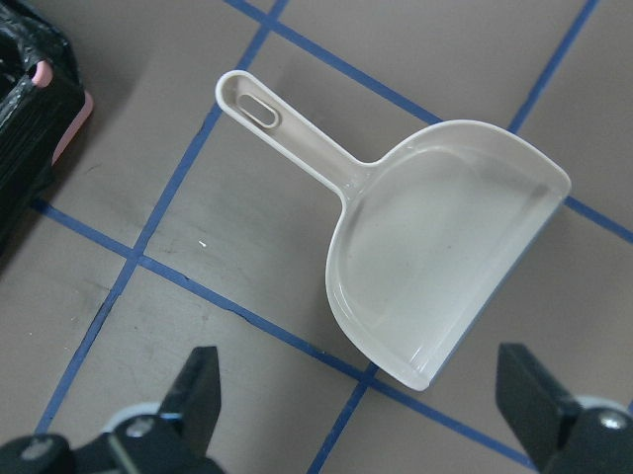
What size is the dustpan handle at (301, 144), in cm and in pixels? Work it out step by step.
Actual size ≈ 14.4 cm
Endpoints: (220, 79), (357, 188)
Apparent size = √((357 - 220)² + (188 - 79)²) = 175 px
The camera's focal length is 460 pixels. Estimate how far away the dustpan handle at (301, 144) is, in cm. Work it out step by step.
Distance = focal length × actual size / apparent size = 460 × 14.4 / 175 = 37.9 cm
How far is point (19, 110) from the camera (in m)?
0.31
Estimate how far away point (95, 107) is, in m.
0.41
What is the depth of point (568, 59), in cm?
41.5
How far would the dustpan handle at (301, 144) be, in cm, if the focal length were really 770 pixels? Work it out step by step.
Distance = focal length × actual size / apparent size = 770 × 14.4 / 175 = 63.4 cm
